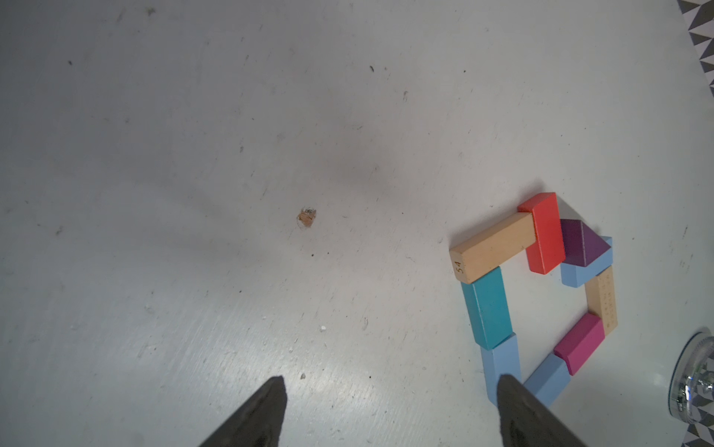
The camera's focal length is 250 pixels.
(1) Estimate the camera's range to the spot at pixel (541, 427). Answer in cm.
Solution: From the lens, the spot at pixel (541, 427) is about 6.6cm away.
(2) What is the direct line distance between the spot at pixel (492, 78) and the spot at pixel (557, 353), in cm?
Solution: The direct distance between the spot at pixel (492, 78) and the spot at pixel (557, 353) works out to 26.3cm.
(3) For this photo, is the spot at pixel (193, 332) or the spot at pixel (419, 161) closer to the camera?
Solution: Of the spot at pixel (193, 332) and the spot at pixel (419, 161), the lower depth value goes to the spot at pixel (193, 332).
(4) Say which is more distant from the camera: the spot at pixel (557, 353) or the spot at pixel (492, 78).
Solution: Comparing the spot at pixel (557, 353) with the spot at pixel (492, 78), the object at greater depth is the spot at pixel (557, 353).
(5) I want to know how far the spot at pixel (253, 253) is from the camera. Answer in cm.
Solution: The distance from the camera to the spot at pixel (253, 253) comes out to 13.9cm.
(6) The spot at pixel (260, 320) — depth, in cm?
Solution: The spot at pixel (260, 320) sits 14.5cm from the camera.
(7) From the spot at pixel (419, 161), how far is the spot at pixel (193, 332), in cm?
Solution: As the crow flies, the spot at pixel (419, 161) to the spot at pixel (193, 332) is 16.6cm.
